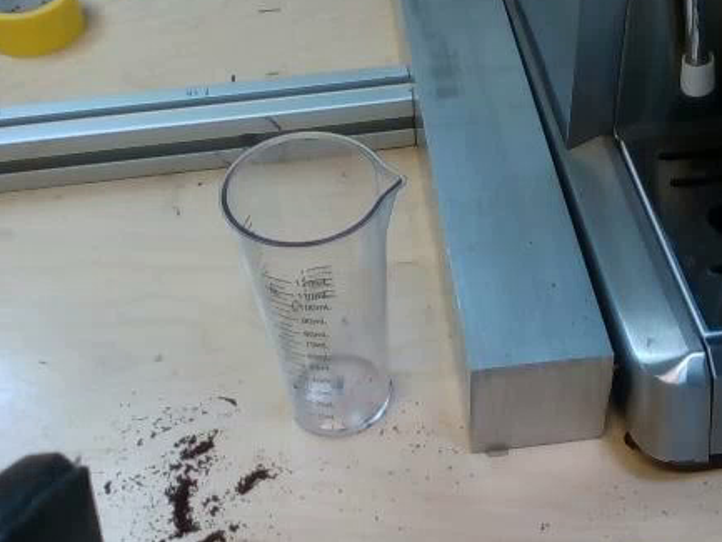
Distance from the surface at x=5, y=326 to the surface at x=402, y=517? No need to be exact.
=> 20 cm
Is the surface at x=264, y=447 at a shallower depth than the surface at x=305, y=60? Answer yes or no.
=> Yes
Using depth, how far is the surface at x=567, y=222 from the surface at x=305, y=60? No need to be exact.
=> 23 cm
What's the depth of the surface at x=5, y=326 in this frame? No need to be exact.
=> 45 cm
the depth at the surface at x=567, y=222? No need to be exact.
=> 39 cm
